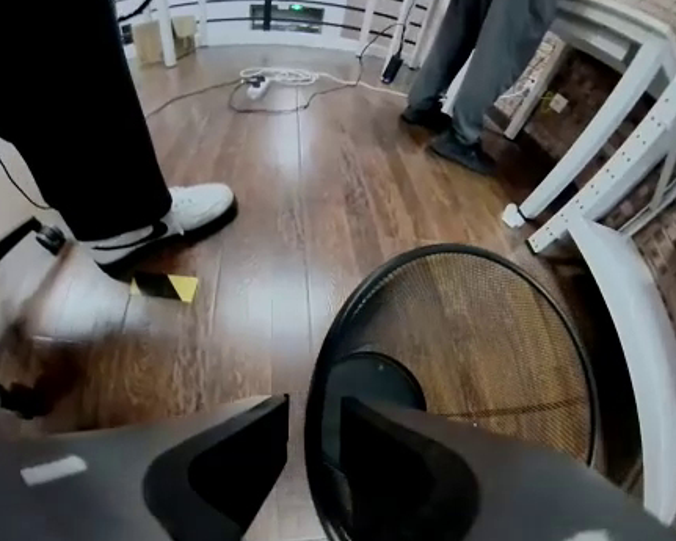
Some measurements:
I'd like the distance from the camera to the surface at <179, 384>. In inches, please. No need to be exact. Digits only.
13
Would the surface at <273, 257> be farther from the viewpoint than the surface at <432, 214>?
No
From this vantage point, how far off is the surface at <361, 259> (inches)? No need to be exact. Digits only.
20
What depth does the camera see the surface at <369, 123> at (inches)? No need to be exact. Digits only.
34
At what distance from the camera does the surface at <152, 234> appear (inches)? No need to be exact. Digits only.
16
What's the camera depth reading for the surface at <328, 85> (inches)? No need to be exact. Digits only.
42
